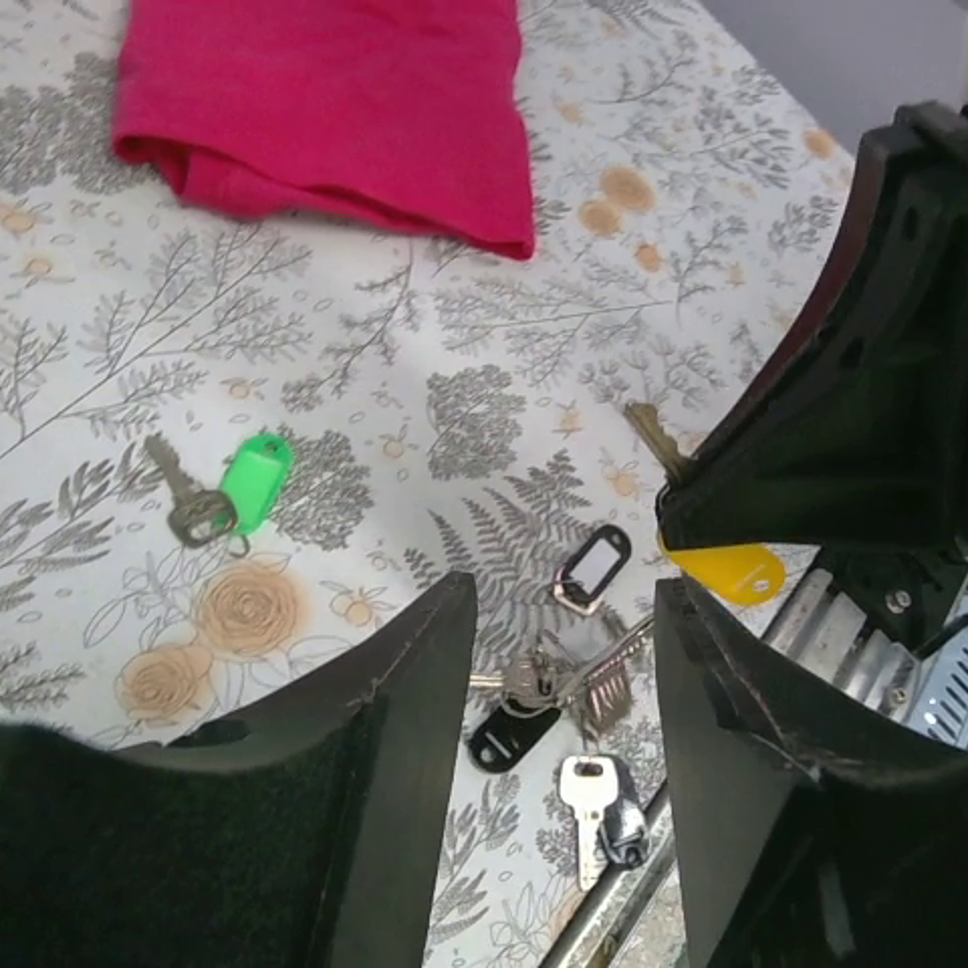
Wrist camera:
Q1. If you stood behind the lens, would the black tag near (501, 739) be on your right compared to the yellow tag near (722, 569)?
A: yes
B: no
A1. B

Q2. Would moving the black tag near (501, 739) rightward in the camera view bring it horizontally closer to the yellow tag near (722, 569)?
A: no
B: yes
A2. B

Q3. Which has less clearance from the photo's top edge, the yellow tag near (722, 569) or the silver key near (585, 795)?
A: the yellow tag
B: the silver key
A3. A

